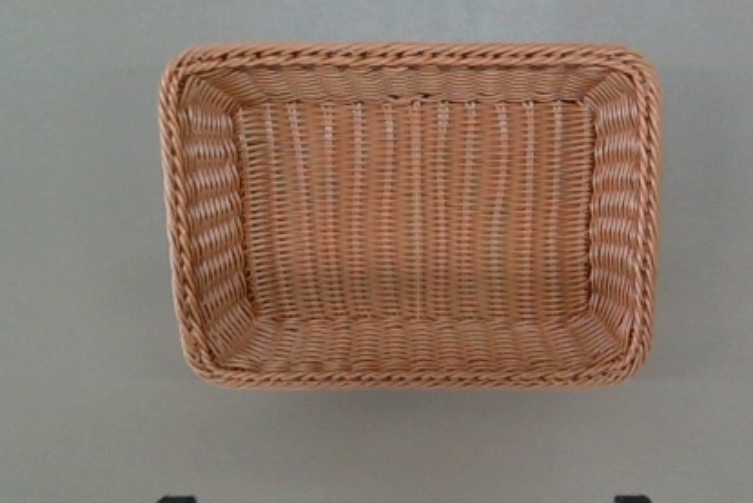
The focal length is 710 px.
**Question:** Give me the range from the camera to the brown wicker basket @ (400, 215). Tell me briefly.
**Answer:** About 21.5 inches from the camera.

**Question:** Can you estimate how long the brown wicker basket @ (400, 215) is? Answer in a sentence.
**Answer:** I make the brown wicker basket @ (400, 215) about 13.3 inches.

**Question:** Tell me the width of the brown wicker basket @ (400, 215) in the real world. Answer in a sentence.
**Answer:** That'd be about 9.4 inches.

